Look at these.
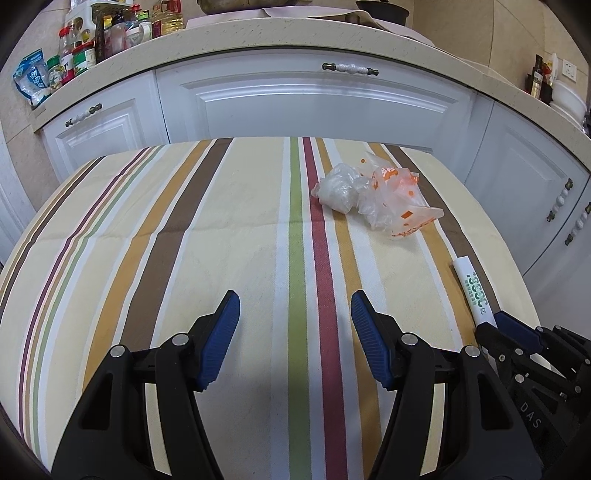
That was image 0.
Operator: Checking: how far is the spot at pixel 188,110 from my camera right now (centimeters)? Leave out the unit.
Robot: 38.2
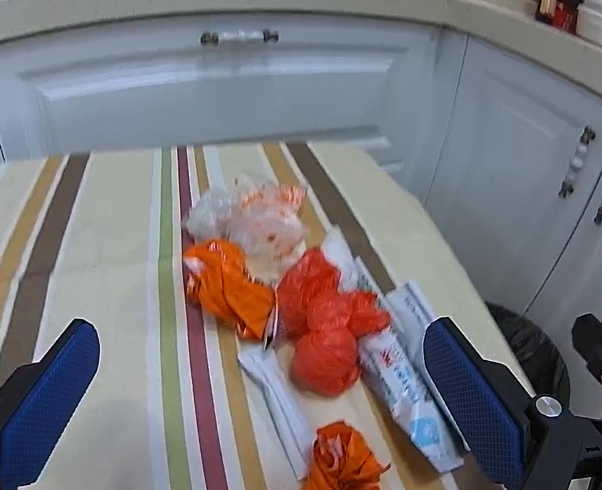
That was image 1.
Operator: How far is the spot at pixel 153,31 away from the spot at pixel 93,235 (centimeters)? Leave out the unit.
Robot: 32.0
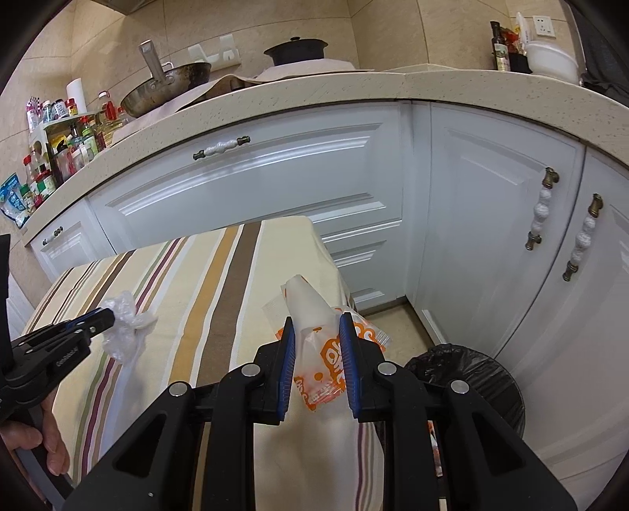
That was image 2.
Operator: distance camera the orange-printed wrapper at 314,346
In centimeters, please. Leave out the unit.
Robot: 12.0
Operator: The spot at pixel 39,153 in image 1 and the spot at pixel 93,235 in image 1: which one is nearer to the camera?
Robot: spot at pixel 93,235 in image 1
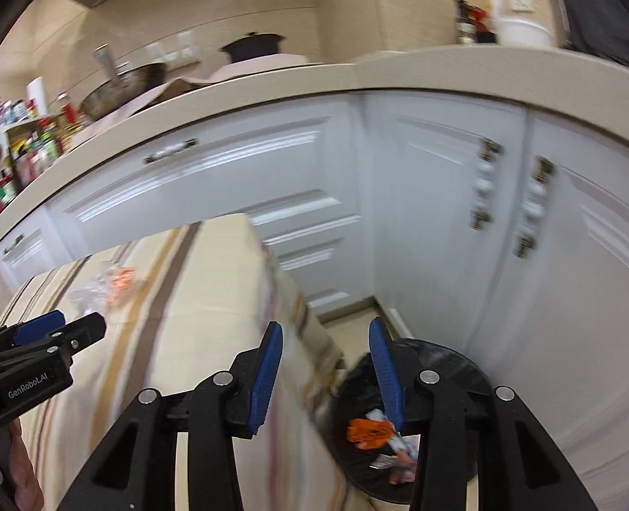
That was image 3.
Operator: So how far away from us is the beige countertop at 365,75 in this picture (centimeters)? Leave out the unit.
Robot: 42.3
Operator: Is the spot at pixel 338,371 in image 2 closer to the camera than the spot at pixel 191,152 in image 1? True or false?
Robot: true
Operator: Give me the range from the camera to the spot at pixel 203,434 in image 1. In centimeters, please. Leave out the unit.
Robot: 21.4
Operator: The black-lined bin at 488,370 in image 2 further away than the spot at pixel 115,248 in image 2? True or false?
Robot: false
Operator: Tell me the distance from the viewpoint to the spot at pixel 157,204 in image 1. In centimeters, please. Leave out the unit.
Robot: 38.2
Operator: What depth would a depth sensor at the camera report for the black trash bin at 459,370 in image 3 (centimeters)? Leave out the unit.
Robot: 36.1
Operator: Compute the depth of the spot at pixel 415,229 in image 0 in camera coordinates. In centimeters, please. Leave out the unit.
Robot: 17.0
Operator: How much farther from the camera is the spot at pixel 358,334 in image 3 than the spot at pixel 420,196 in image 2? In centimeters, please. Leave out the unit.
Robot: 31.4
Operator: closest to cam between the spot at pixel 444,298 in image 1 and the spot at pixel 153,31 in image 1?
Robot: spot at pixel 444,298 in image 1
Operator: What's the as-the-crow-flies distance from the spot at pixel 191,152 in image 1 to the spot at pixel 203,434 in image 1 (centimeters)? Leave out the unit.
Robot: 35.4
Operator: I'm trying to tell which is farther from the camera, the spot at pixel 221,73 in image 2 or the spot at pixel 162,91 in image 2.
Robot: spot at pixel 221,73 in image 2
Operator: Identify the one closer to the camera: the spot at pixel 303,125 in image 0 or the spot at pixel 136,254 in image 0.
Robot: spot at pixel 136,254 in image 0
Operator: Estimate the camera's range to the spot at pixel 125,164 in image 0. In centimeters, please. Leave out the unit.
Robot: 31.0
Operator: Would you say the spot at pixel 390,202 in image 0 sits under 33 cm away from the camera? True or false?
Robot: true
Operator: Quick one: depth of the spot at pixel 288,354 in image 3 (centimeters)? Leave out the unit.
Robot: 29.2
